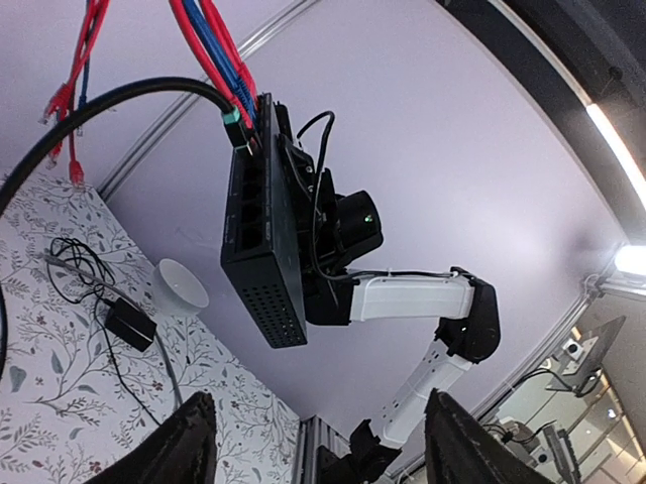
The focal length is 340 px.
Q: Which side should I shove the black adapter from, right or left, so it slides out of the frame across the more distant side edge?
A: Left.
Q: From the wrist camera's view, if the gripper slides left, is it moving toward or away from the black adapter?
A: Toward.
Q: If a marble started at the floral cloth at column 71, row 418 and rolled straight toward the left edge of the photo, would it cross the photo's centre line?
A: No.
